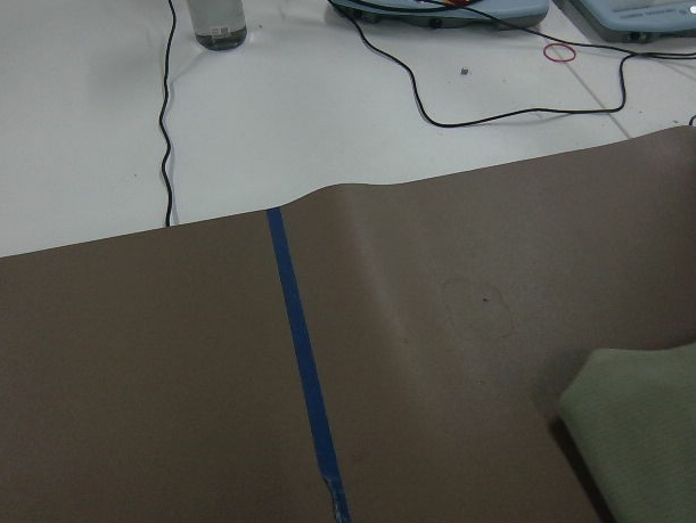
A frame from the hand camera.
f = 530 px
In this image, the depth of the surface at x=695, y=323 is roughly 0.327 meters.
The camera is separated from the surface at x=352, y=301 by 0.343 meters.
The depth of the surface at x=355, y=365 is 0.316 meters.
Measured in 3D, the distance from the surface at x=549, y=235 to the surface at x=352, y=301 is 0.150 meters.
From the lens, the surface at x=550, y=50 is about 0.699 meters away.
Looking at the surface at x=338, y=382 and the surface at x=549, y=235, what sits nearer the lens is the surface at x=338, y=382.
